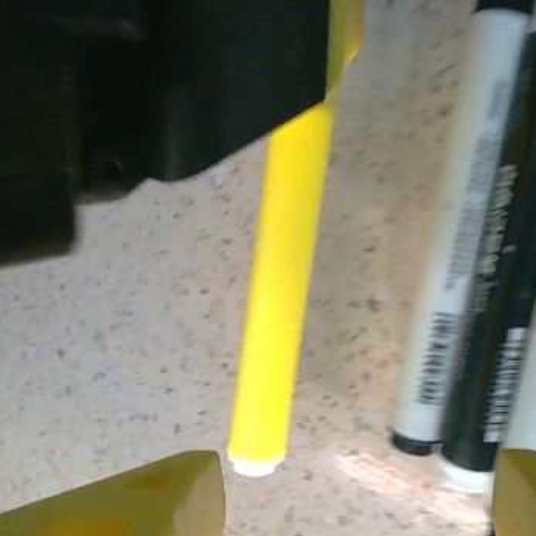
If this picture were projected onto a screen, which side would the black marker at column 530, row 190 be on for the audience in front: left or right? Right
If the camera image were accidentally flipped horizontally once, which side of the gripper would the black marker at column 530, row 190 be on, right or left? Left
